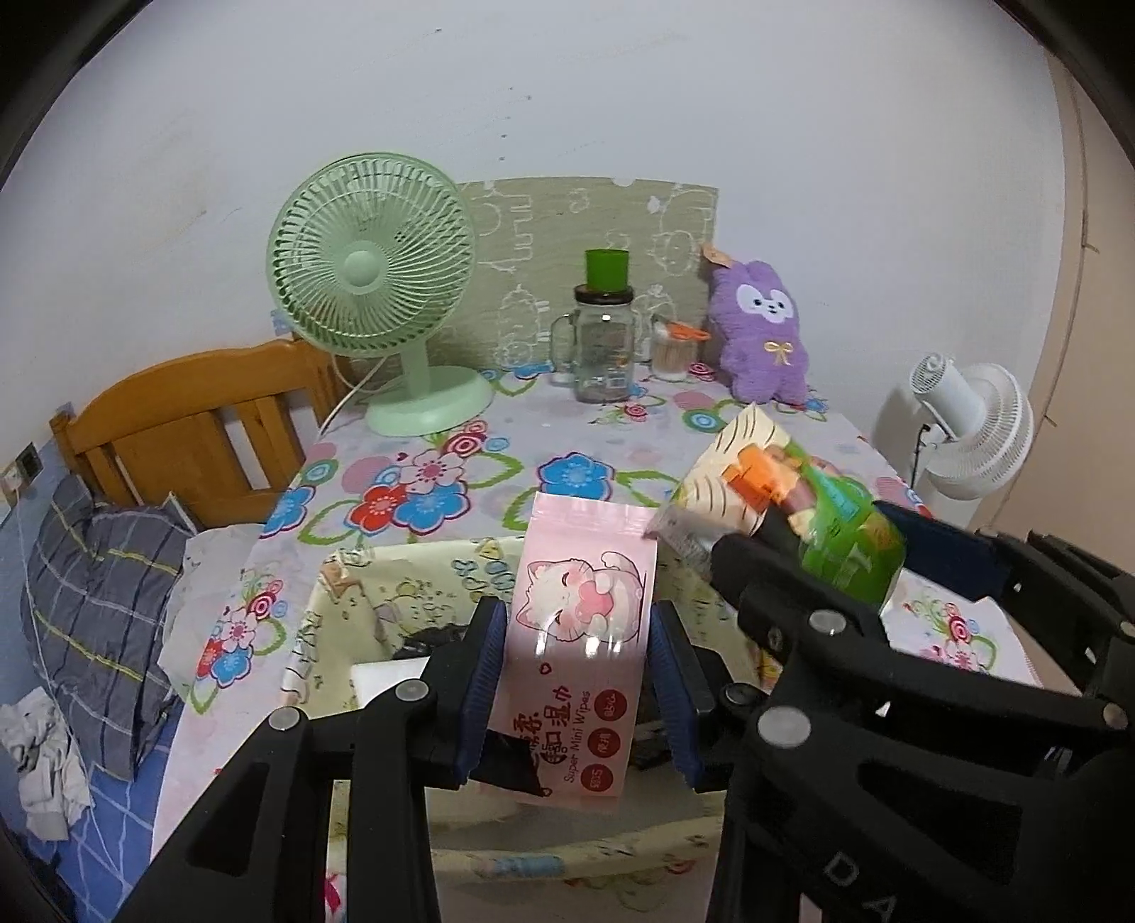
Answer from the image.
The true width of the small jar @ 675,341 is 0.062 meters.
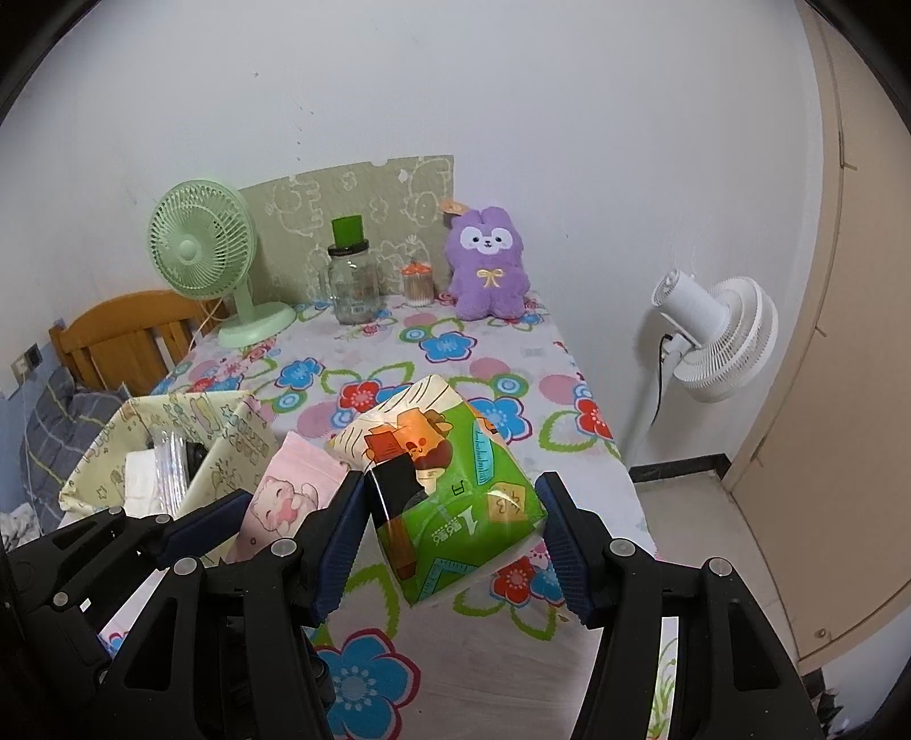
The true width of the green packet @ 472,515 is 0.051 meters.
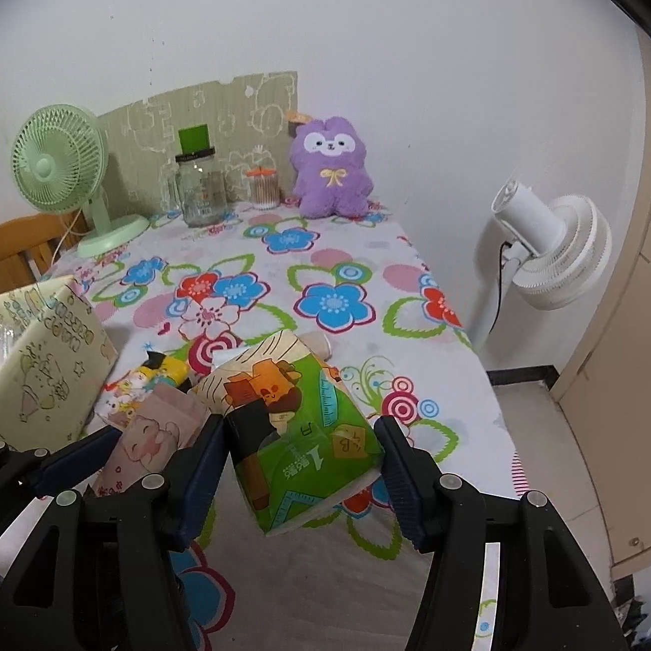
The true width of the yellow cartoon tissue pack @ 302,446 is 0.050 meters.
